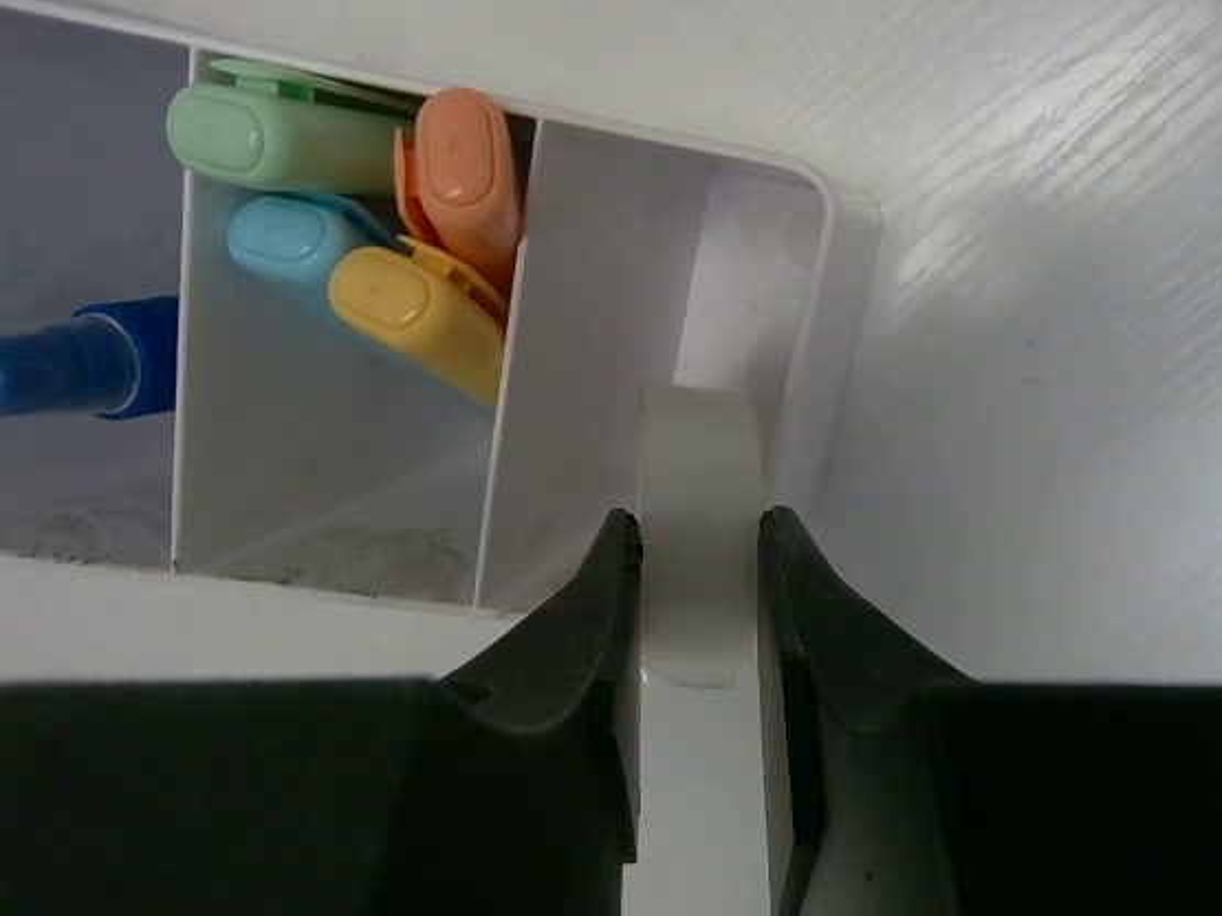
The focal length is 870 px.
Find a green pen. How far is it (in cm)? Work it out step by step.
Position in the image: (280, 128)
Edges: (272, 191), (301, 73)
Size in the image = sqrt((301 - 272)**2 + (191 - 73)**2) = 122 px
Real size ~ 1.9 cm
Depth = focal length * real size / size in the image = 870 * 1.9 / 122 = 13.5 cm
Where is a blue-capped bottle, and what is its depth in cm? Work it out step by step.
Position in the image: (104, 364)
Edges: (89, 307), (89, 410)
Size in the image = 410 - 307 = 103 px
Real size ~ 1.9 cm
Depth = focal length * real size / size in the image = 870 * 1.9 / 103 = 16.0 cm
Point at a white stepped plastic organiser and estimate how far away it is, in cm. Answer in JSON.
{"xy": [683, 260], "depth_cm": 21.8}
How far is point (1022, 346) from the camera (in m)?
0.210
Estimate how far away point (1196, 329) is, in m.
0.197
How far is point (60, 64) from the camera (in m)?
0.147
